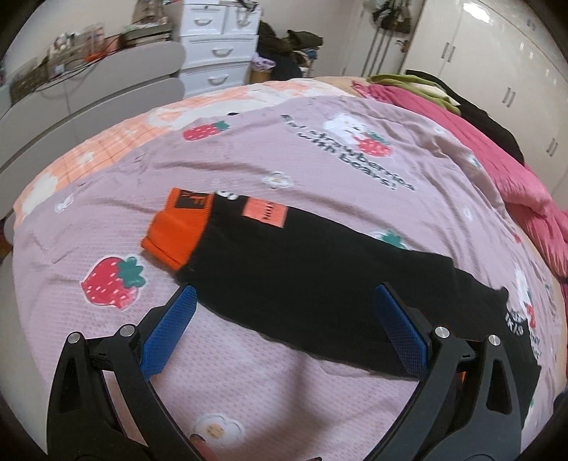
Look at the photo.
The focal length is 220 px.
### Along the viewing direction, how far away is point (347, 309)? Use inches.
about 6.8 inches

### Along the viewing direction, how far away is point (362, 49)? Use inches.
about 83.5 inches

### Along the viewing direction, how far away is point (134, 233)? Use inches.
about 7.1 inches

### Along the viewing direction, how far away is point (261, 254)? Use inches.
about 7.5 inches

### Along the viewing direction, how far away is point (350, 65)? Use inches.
about 93.6 inches

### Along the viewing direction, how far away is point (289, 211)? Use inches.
about 9.0 inches

